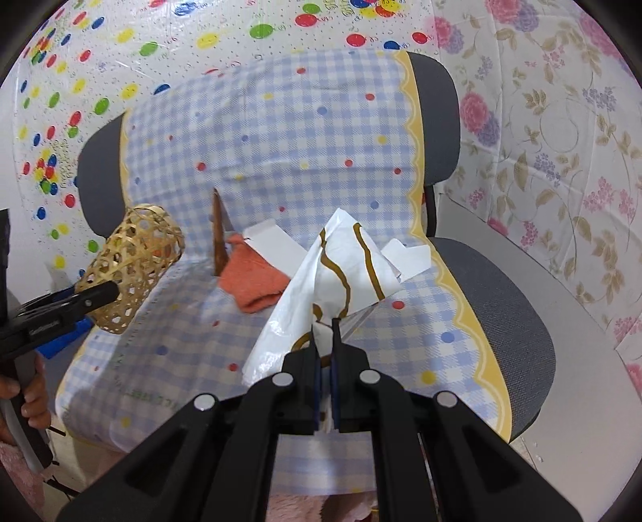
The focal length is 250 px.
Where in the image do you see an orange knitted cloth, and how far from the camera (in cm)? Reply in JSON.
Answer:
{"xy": [252, 281], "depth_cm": 29.2}

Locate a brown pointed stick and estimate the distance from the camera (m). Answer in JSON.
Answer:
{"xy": [218, 233], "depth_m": 0.377}

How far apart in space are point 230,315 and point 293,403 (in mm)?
228

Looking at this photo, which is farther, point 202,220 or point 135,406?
point 202,220

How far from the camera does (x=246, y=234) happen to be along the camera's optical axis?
13.06 inches

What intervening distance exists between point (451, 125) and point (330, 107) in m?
0.208

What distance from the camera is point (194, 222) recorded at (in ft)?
1.349

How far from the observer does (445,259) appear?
33.4 centimetres

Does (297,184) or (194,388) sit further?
(297,184)

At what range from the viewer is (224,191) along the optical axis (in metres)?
0.388

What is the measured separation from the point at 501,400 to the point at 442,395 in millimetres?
167

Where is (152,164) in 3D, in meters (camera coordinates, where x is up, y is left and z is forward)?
(0.198, 0.313, 0.352)

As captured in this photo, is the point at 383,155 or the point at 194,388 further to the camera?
the point at 383,155

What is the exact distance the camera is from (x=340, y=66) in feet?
1.016

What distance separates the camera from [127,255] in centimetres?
18.8

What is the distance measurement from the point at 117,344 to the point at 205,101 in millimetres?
410

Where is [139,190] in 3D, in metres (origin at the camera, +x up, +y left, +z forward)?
(0.159, 0.355, 0.372)

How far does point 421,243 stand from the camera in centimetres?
38.7

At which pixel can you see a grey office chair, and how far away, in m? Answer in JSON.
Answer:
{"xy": [501, 305], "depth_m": 0.238}

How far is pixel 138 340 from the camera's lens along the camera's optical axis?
0.254 m
